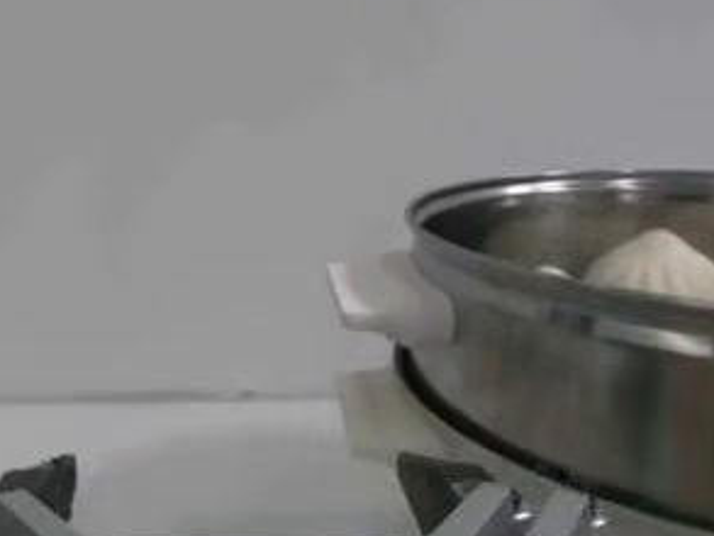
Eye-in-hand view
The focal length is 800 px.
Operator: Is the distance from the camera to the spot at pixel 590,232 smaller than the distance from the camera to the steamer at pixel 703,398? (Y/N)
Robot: N
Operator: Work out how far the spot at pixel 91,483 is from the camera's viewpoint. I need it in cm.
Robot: Depth: 54.4 cm.
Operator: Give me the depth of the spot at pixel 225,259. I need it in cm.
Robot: The depth is 66.4 cm.
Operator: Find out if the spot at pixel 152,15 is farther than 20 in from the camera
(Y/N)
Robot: Y
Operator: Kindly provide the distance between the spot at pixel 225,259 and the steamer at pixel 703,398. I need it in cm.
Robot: Looks like 45.4 cm.
